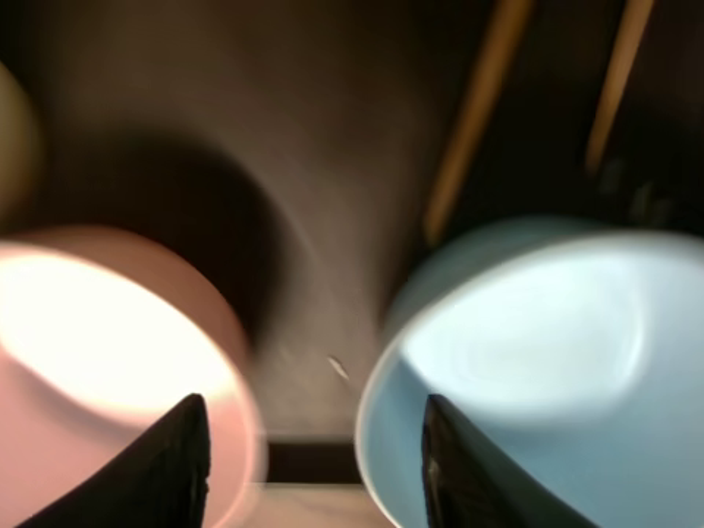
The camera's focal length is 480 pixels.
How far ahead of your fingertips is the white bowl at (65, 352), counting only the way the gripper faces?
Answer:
8.0 centimeters.
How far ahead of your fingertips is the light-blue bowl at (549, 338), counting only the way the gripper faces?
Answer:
7.0 centimeters.
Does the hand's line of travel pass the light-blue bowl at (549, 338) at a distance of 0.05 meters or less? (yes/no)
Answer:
No.
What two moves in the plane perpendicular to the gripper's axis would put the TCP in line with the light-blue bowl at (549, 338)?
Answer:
8.4 centimeters right, then 2.3 centimeters down.
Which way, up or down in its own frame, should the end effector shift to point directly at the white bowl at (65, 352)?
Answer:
Down.
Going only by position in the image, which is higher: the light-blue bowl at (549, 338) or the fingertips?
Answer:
The light-blue bowl at (549, 338).
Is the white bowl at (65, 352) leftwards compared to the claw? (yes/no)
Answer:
Yes.
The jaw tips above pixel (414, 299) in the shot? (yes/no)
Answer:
No.
